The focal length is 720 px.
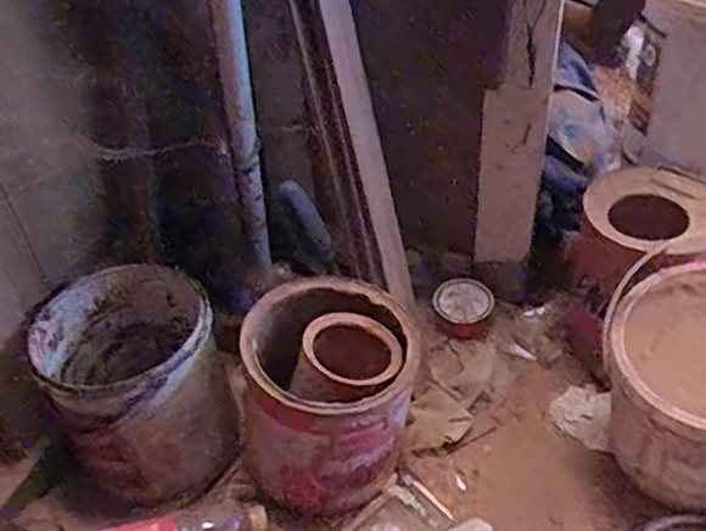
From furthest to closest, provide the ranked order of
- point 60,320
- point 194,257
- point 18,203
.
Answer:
point 194,257 → point 60,320 → point 18,203

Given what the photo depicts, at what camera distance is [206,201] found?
0.78 metres

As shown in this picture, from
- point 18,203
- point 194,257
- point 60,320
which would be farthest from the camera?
point 194,257

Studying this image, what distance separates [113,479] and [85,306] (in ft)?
0.62

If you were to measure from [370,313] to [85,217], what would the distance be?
0.30m

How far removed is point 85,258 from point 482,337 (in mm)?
478

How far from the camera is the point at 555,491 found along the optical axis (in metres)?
0.76

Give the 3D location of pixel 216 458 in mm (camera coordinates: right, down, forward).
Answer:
(-152, 214, 793)

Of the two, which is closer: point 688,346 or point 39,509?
point 688,346

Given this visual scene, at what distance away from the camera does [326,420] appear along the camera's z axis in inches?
26.13

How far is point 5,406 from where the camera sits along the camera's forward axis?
2.438 feet

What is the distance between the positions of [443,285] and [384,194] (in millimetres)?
198

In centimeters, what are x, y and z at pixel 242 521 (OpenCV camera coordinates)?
(-11.4, 26.4, 73.9)

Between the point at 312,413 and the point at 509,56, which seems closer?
the point at 312,413

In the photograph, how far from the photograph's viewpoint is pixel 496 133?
0.83m

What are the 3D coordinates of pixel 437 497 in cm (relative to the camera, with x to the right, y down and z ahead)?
(9.1, 25.0, 77.1)

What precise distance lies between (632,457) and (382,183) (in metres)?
0.38

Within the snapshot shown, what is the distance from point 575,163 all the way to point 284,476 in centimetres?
50.9

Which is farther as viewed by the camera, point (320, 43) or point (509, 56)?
point (509, 56)

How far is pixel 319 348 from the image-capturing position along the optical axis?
2.430ft

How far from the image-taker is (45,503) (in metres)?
0.79

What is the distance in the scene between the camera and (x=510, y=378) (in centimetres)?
87.5

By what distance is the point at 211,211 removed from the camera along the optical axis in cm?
80.8
